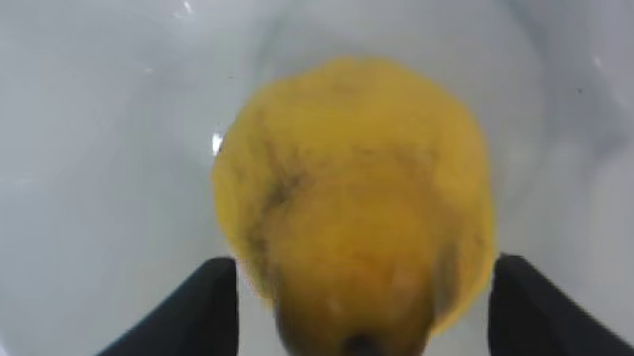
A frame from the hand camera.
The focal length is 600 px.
Q1. Which direction and how far sideways to align the fingertips with the pale green plate at [72, 76] (meters)?
A1. left by 0.084 meters

Q2. Need the vertical delta between the gripper's pointing axis and the pale green plate at [72, 76] in end-effector coordinates. In meters, please.
A2. up by 0.027 meters

Q3. How far is the pale green plate at [72, 76] from where the picture was taken (meters)?
A3. 0.175 meters

